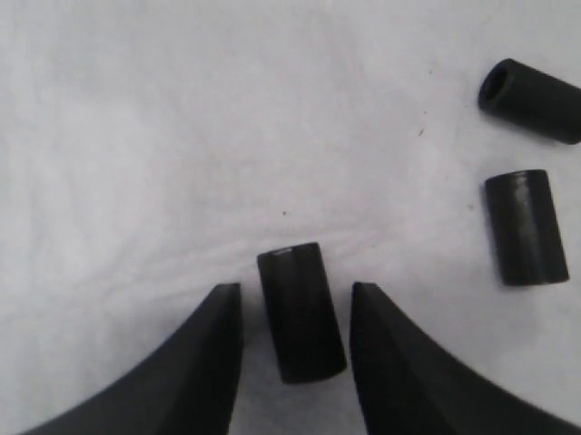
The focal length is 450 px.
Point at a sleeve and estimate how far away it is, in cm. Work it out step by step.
Pixel: (301, 326)
Opposite edges: (286, 247), (316, 381)
Apparent size = sqrt((316 - 286)**2 + (381 - 247)**2) = 137 px
Real size ~ 3.2 cm
Distance from the camera = focal length * real size / apparent size = 450 * 3.2 / 137 = 10.5 cm
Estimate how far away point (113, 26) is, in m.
0.122
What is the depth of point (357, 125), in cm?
13.2
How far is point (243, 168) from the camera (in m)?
0.123
